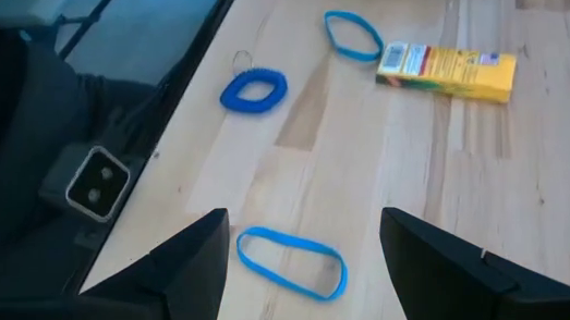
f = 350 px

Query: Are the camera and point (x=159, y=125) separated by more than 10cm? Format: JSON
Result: {"result": true}
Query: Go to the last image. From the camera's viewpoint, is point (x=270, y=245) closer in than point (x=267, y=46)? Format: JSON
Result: {"result": true}
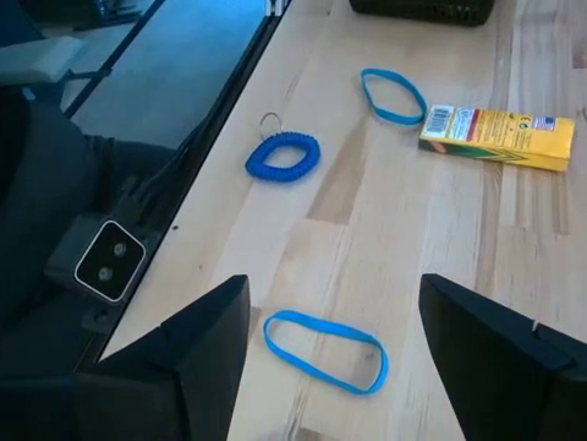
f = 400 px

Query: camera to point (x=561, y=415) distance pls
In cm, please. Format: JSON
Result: {"result_cm": 5.6}
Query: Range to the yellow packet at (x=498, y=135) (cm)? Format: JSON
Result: {"result_cm": 26.6}
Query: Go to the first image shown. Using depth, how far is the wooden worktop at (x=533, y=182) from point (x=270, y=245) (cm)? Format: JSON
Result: {"result_cm": 17.5}
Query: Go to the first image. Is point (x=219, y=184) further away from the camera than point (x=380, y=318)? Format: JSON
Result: {"result": true}
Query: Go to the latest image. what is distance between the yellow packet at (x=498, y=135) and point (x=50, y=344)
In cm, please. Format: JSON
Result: {"result_cm": 51.7}
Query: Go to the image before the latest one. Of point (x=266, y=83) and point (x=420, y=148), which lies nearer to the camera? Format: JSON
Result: {"result": "point (x=420, y=148)"}
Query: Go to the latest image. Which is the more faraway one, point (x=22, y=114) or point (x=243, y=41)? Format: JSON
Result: {"result": "point (x=243, y=41)"}
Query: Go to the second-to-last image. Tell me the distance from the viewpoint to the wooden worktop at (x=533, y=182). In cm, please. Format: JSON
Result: {"result_cm": 22.9}
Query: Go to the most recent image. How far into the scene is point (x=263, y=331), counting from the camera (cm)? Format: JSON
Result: {"result_cm": 24.1}
